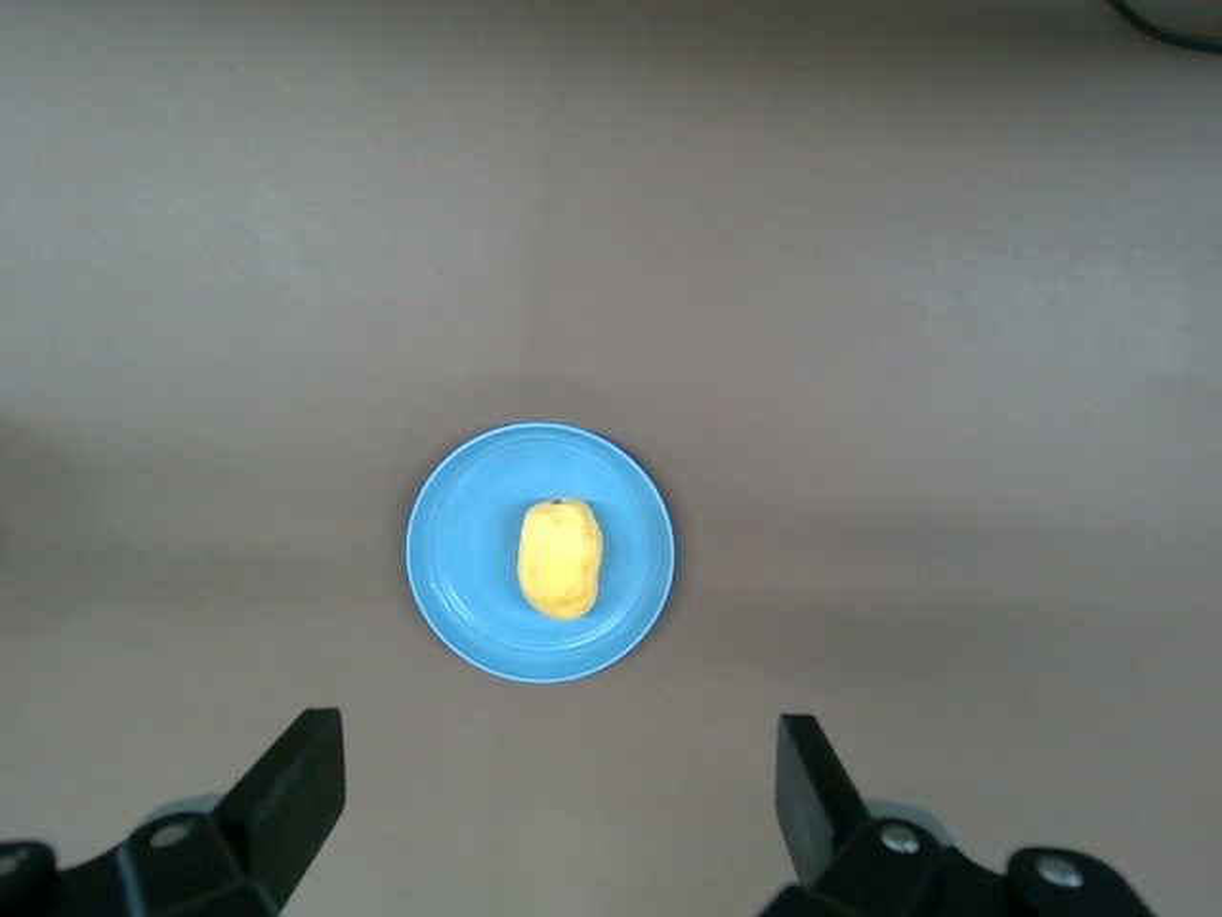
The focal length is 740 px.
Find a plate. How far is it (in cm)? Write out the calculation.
Location: (464, 526)
Opposite edges: (405, 552), (674, 552)
Span in the image = 674 − 405 = 269 px
Physical span ≈ 20.0 cm
Depth = focal length × physical span ÷ span in the image = 740 × 20.0 ÷ 269 = 55.0 cm
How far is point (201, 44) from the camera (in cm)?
51.7
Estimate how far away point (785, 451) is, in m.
0.556
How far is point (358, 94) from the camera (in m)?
0.521
